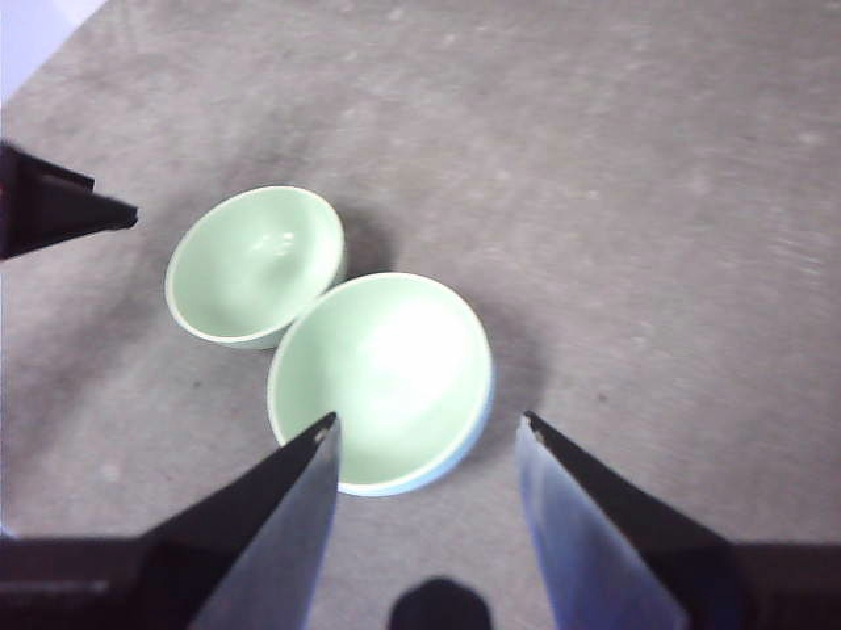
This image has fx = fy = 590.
**Checking alignment with the lone bowl at (256, 263): does the arm go left or right?
A. right
B. left**
B

**What is the remaining forward travel for the fingers to reach the lone bowl at (256, 263)?
A. 0.364 meters
B. 2.856 meters
C. 0.724 meters
D. 1.438 meters**
A

